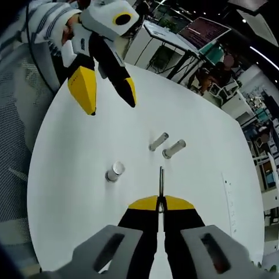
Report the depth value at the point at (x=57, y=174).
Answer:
7.3 in
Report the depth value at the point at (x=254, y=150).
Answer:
114.4 in
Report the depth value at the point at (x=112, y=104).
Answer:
12.4 in
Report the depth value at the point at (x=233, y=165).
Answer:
17.2 in
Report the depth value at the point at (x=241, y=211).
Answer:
12.8 in
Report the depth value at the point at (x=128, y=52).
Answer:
65.2 in
